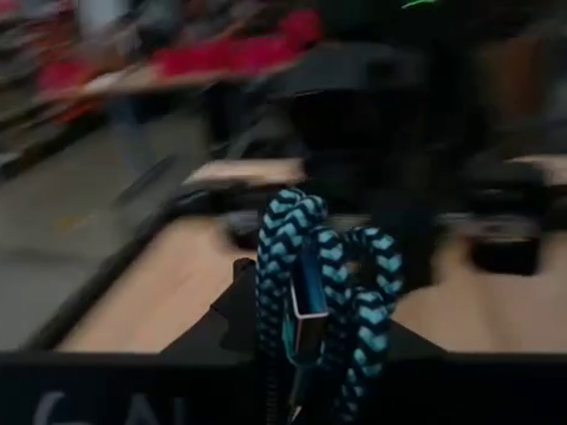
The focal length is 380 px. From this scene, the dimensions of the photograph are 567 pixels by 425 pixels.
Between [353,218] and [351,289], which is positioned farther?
[353,218]

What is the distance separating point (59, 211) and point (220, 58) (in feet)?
5.374

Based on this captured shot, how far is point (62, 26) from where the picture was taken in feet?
11.758

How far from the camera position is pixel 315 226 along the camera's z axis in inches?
3.09

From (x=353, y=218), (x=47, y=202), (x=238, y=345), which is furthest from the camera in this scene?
(x=47, y=202)

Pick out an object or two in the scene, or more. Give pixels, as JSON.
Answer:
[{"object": "teal cable", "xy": [332, 263]}]

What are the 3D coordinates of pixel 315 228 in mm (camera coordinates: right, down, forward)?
(6, 3, 78)

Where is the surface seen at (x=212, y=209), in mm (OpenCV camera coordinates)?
(-102, -4, 538)

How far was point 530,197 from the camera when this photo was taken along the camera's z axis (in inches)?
7.11

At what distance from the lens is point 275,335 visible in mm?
75

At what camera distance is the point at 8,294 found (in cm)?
185.4

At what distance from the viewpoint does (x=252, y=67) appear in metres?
1.964

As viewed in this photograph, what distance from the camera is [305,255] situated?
76mm

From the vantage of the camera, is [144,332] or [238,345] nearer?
[238,345]

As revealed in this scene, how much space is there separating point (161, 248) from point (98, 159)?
3.458 meters

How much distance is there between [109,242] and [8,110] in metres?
2.299

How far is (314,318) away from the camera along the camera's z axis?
74 millimetres

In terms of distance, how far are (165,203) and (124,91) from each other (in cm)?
190.3
